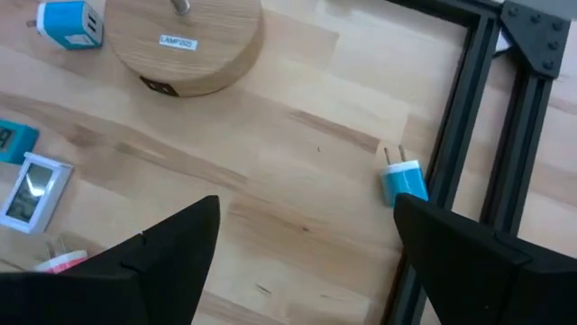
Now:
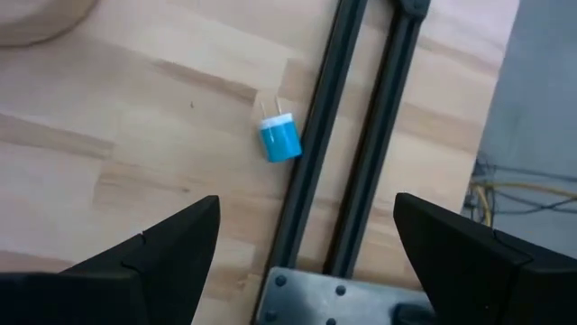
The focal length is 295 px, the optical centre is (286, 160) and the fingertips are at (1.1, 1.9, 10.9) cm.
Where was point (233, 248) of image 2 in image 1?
[345, 299]
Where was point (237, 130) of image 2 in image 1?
[358, 175]
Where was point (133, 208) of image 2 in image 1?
[254, 240]
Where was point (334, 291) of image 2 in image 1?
out of view
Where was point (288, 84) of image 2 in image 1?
[408, 137]
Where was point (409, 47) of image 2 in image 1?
[541, 105]
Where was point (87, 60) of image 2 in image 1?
[238, 108]
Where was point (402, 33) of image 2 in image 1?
[531, 92]
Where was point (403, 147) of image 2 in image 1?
[540, 210]
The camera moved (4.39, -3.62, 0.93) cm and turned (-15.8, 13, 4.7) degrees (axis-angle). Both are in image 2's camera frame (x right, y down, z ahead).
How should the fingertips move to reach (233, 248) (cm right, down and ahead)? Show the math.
Same point in image 1: (345, 299)
Lens distortion: small
Corrected for the turn = (345, 299) rotated by (15.8, -13, -4.7) degrees = (282, 205)
Disparity in x = 282 - 233 = 49 px
Pixels from centre = 282 - 286 = -4 px
Depth = (focal length * move right - pixels from centre * move ahead) / disparity = (295 * 4.39 - (-4) * 0.93) / 49 = (1295.05 - (-3.72)) / 49 = 1298.77 / 49 = 26.5 cm
Right of the camera = (x - centre x) * depth / focal length = (233 - 286) * 26.5 / 295 = -4.8 cm
Down from the camera = (y - centre y) * depth / focal length = (248 - 160) * 26.5 / 295 = 7.9 cm
From the fingertips = (right, down, depth) - fingertips = (-4.8, 7.9, 26.5) - (1.1, 1.9, 10.9) = (-5.9, 6.0, 15.6) cm
If I closed now, would that point be between the fingertips? no
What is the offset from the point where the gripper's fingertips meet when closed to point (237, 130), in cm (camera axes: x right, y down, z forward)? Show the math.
Same point in image 1: (358, 175)
Lens distortion: small
Corrected for the turn = (358, 175) rotated by (15.8, -13, -4.7) degrees = (288, 90)
Disparity in x = 288 - 237 = 51 px
Pixels from centre = 288 - 286 = 2 px
Depth = (focal length * move right - pixels from centre * move ahead) / disparity = (295 * 4.39 - 2 * 0.93) / 51 = (1295.05 - 1.86) / 51 = 1293.19 / 51 = 25.4 cm
Right of the camera = (x - centre x) * depth / focal length = (237 - 286) * 25.4 / 295 = -4.2 cm
Down from the camera = (y - centre y) * depth / focal length = (130 - 160) * 25.4 / 295 = -2.6 cm
From the fingertips = (right, down, depth) - fingertips = (-4.2, -2.6, 25.4) - (1.1, 1.9, 10.9) = (-5.3, -4.5, 14.5) cm
If I closed now, would that point be between the fingertips? no
